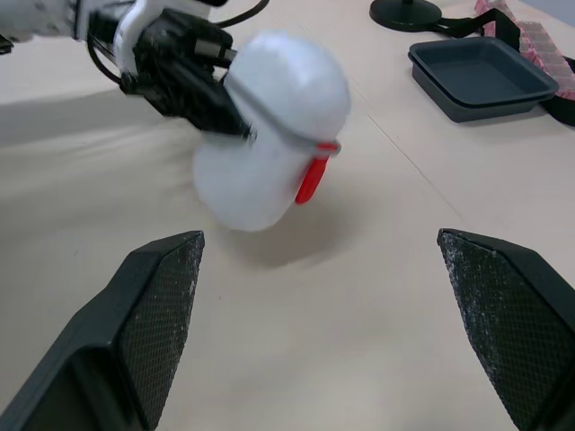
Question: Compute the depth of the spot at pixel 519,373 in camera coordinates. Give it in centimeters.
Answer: 6.8 centimeters from the camera.

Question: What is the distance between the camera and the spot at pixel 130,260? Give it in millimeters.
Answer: I'd estimate 73 millimeters.

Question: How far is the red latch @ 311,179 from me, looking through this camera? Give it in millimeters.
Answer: Depth: 212 millimeters.

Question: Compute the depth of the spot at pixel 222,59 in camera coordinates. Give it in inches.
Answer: 9.6 inches or so.

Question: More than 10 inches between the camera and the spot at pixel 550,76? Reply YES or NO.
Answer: YES

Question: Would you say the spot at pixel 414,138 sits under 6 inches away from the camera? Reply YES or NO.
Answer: NO

